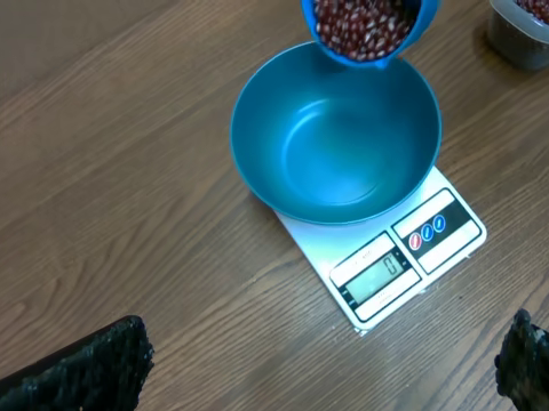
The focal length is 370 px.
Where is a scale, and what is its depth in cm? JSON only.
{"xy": [379, 258], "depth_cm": 34.0}
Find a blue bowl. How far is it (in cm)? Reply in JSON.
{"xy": [335, 125], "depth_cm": 36.8}
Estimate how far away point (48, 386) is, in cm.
6.3
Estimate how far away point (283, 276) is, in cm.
35.8
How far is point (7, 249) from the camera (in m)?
0.385
